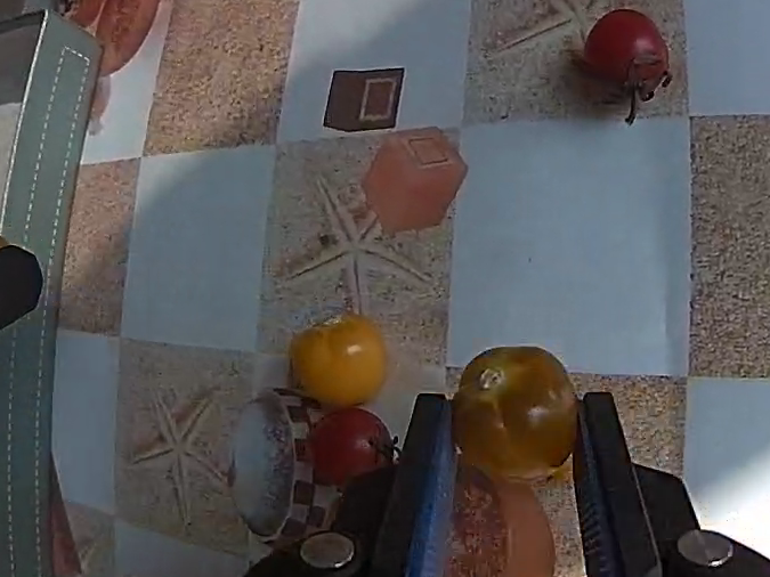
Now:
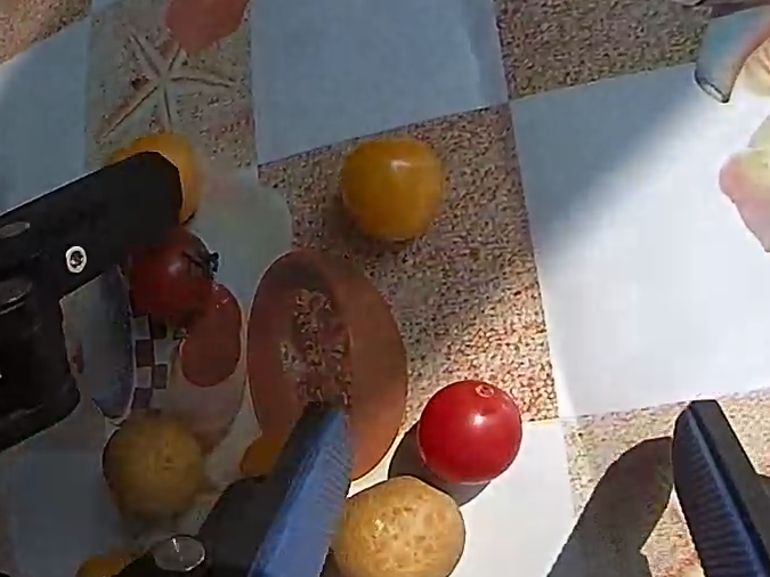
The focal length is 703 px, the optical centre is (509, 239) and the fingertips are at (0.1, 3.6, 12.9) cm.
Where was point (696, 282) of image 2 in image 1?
out of view
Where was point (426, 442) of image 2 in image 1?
out of view
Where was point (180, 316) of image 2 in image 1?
[350, 478]
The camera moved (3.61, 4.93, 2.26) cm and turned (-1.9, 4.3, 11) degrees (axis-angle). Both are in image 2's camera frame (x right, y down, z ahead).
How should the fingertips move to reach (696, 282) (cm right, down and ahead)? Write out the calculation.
Match in image 1: out of view, so can't triangulate
Depth by eye ≈ 13.3 cm
Right of the camera = (x − centre x) × depth ÷ focal length = (696 − 509) × 13.3 ÷ 703 = 3.5 cm
Down from the camera = (y − centre y) × depth ÷ focal length = (282 − 239) × 13.3 ÷ 703 = 0.8 cm
Offset = (right, down, depth) − fingertips = (3.5, 0.8, 13.3) − (0.1, 3.6, 12.9) = (3.4, -2.8, 0.4) cm
Between the fingers? no
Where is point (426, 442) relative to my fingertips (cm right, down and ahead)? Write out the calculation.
Match in image 1: out of view, so can't triangulate
Depth by eye ≈ 12.9 cm
Right of the camera = (x − centre x) × depth ÷ focal length = (426 − 509) × 12.9 ÷ 703 = -1.5 cm
Down from the camera = (y − centre y) × depth ÷ focal length = (442 − 239) × 12.9 ÷ 703 = 3.7 cm
Offset = (right, down, depth) − fingertips = (-1.5, 3.7, 12.9) − (0.1, 3.6, 12.9) = (-1.6, 0.1, 0.0) cm
Between the fingers? yes
